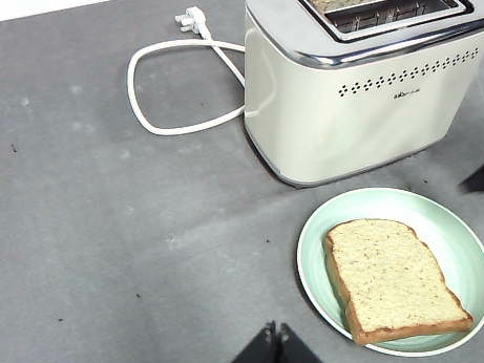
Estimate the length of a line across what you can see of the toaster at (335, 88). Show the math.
True span ≈ 24.5 cm
Opposite edges: (245, 88), (467, 88)
Apparent span = 467 - 245 = 222 px
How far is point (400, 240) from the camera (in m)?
0.511
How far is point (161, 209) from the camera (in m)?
0.539
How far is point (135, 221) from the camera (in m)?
0.527
